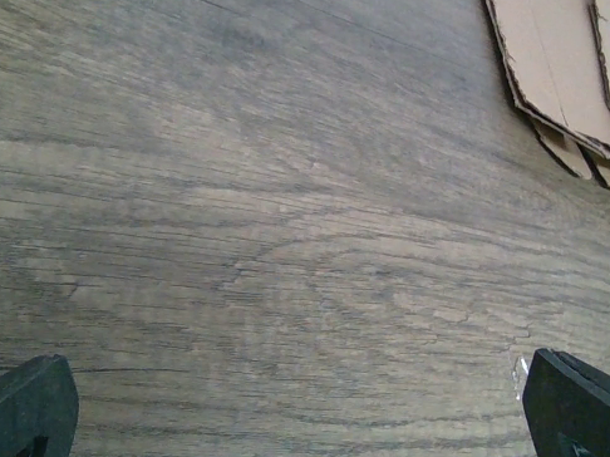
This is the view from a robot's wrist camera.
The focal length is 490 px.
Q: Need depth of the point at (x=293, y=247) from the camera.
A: 21.8 centimetres.
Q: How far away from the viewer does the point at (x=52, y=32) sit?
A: 20.3 centimetres.
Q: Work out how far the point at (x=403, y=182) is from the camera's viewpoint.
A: 27.2 centimetres.
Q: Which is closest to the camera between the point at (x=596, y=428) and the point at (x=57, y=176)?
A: The point at (x=596, y=428).
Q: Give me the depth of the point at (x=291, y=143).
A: 24.4 centimetres.
